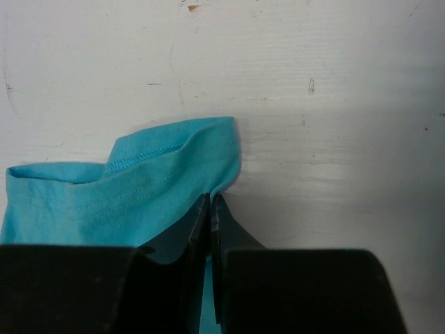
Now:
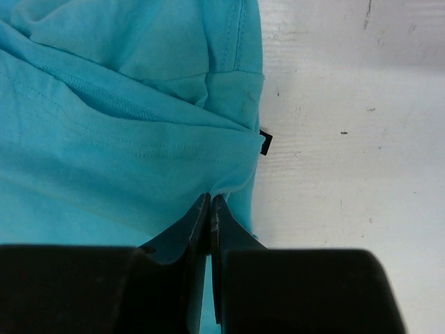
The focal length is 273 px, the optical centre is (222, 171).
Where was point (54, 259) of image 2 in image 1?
on the gripper
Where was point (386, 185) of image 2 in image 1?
out of view
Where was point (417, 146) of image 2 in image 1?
out of view
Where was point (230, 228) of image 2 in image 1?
on the gripper
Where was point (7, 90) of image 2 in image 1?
out of view
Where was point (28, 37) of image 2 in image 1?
out of view
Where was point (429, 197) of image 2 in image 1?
out of view
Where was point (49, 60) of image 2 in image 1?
out of view
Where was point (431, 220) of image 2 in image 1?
out of view
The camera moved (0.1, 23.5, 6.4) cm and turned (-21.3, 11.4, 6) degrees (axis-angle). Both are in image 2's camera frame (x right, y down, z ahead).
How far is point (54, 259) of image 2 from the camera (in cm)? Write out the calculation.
In image 1: it moves with the camera, so can't triangulate
Estimated depth ~ 3.3 cm
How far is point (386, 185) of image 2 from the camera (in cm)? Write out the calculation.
In image 1: out of view, so can't triangulate
Estimated depth ~ 19.3 cm
